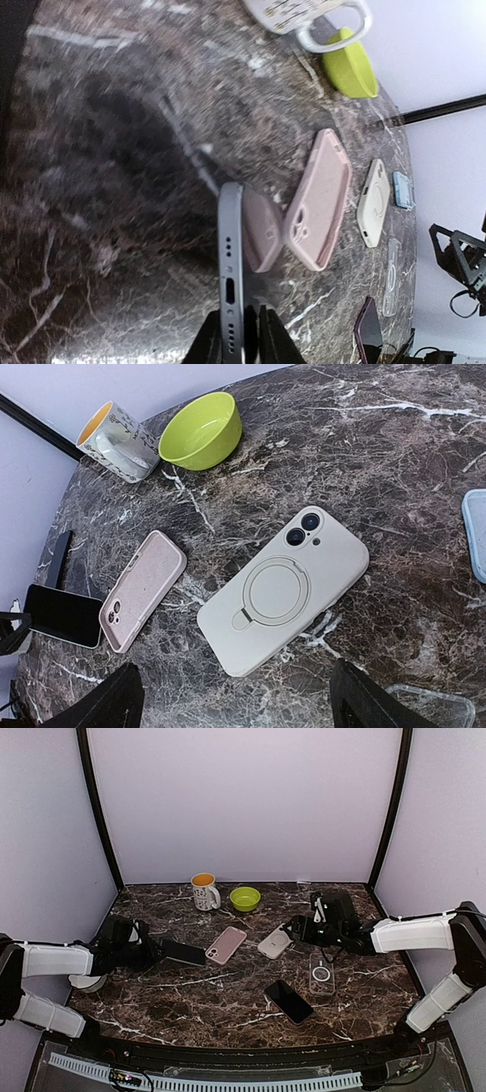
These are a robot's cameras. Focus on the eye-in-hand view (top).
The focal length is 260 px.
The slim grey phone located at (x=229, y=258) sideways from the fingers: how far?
left 0.5 centimeters

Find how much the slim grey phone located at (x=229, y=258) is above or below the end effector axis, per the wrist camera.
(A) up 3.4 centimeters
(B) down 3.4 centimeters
A

